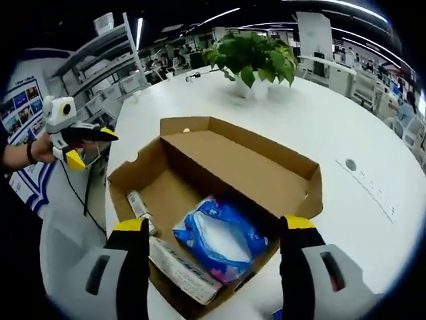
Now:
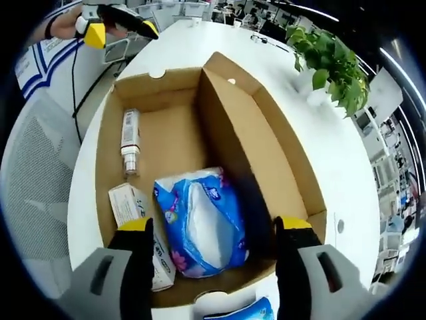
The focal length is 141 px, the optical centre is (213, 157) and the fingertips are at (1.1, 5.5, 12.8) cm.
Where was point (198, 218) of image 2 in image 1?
[211, 234]
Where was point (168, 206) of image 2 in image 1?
[187, 238]
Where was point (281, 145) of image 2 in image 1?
[253, 149]
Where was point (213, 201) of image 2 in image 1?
[215, 217]
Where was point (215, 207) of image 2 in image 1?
[219, 220]
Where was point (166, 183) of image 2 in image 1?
[179, 225]
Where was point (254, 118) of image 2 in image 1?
[219, 144]
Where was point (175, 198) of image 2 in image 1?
[190, 231]
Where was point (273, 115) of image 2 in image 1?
[235, 132]
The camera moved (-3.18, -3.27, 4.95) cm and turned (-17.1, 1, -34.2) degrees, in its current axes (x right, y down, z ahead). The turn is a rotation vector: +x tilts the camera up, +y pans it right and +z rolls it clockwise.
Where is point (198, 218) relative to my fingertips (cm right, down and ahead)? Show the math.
Match in image 1: (211, 234)
Lens distortion: large, but it has little effect on this depth
Without the rotation = (211, 234) rotated by (17.1, -1, 34.2) degrees = (182, 175)
Disparity in y = 175 - 218 = -43 px
Pixels from centre = 175 - 157 = 18 px
Depth = (focal length * move down - pixels from centre * move ahead) / disparity = (141 * (-3.27) - 18 * 4.95) / (-43) = (-461.07 - 89.1) / (-43) = -550.17 / (-43) = 12.8 cm
Right of the camera ~ -1.5 cm
Down from the camera ~ 6.0 cm
From the fingertips = (right, down, depth) - fingertips = (-1.5, 6.0, 12.8) - (1.1, 5.5, 12.8) = (-2.6, 0.5, 0.0) cm
Between the fingers? maybe
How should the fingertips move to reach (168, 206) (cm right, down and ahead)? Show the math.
Match in image 1: (187, 238)
Lens distortion: too large to triangulate
Depth by eye ~ 14.7 cm
Right of the camera ~ -5.1 cm
Down from the camera ~ 5.6 cm
From the fingertips = (right, down, depth) - fingertips = (-5.1, 5.6, 14.7) - (1.1, 5.5, 12.8) = (-6.2, 0.1, 1.9) cm
Between the fingers? no
